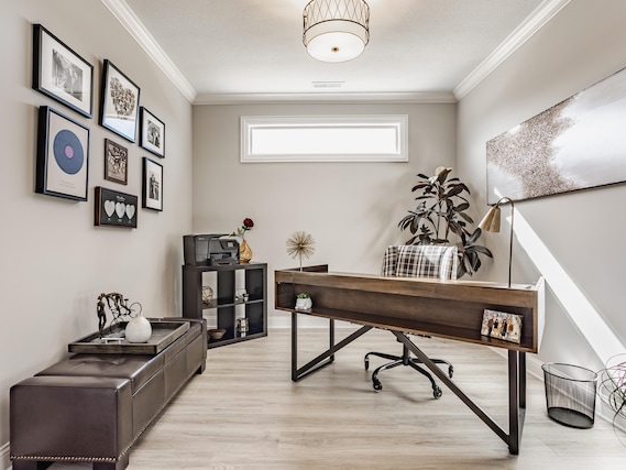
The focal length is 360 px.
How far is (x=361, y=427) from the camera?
2141mm

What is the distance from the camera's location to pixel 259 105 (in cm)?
446

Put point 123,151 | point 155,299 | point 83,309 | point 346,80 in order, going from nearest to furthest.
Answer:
1. point 83,309
2. point 123,151
3. point 155,299
4. point 346,80

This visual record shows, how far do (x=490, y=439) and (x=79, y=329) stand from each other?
250 cm

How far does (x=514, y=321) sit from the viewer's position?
1847mm

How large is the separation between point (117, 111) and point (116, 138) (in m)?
0.19

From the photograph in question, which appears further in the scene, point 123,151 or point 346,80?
point 346,80

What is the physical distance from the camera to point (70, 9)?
2.12m

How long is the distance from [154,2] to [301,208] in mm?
2541

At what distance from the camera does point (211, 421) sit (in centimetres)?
219

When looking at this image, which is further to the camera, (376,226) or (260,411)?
(376,226)

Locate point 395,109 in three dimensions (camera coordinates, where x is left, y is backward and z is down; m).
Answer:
(-1.03, -4.51, -1.57)

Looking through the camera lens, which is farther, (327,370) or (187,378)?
(327,370)

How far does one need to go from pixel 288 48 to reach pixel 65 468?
134 inches

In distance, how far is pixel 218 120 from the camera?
4.47 m

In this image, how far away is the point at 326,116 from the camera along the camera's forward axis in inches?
176

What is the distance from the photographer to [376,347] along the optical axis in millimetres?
3665

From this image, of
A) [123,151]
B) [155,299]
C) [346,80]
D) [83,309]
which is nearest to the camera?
[83,309]

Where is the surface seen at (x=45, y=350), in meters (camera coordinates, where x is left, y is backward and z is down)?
(1.44, -1.89, 0.62)

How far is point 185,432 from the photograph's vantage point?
2.07m

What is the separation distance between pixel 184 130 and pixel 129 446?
3.39 metres

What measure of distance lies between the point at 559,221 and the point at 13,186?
334 cm

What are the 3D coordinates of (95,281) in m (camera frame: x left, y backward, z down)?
(1.45, -2.35, 0.31)
